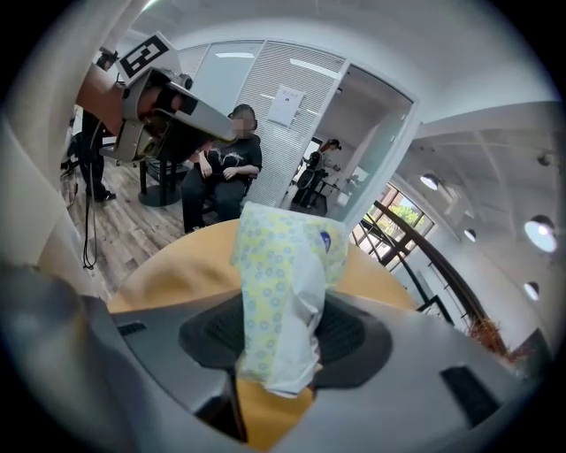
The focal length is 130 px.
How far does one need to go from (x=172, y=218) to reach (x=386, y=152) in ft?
7.830

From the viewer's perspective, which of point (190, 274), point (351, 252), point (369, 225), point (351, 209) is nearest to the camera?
point (190, 274)

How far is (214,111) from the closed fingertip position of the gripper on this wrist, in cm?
18.3

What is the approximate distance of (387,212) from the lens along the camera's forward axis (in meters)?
1.155

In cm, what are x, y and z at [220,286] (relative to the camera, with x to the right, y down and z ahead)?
(-11.5, 11.1, 21.9)

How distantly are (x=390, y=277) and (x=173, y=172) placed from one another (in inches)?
90.98

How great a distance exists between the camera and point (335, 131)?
315.7 cm

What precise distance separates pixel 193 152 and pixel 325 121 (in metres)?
4.299

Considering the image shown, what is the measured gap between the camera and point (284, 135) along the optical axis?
1324 mm

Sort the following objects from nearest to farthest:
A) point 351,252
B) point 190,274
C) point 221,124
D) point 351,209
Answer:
point 221,124 < point 190,274 < point 351,252 < point 351,209

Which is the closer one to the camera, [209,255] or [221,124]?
[221,124]

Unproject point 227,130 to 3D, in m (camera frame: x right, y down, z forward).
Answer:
(-0.062, -0.106, 0.123)

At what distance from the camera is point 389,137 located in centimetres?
112.7

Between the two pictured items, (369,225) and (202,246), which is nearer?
(202,246)

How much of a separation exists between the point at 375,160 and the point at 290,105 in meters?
1.169

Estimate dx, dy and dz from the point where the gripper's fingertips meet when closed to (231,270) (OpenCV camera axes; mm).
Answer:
(-100, 38, 147)

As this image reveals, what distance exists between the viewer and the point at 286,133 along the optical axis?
4.281ft

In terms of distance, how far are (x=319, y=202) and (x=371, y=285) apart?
11.340 feet

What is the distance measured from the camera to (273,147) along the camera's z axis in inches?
55.43

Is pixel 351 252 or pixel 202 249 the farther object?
pixel 351 252

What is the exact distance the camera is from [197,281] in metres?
0.205

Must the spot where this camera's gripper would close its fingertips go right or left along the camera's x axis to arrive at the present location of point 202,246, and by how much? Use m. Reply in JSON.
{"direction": "left", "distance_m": 0.173}

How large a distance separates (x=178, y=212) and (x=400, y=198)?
580.8cm

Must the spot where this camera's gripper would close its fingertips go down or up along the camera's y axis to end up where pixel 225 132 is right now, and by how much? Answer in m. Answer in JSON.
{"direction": "up", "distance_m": 0.157}

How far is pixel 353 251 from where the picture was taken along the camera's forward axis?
53.7cm

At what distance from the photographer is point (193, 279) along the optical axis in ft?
0.671

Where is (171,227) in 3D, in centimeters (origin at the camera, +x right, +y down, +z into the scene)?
(-107.6, 2.0, 105.3)
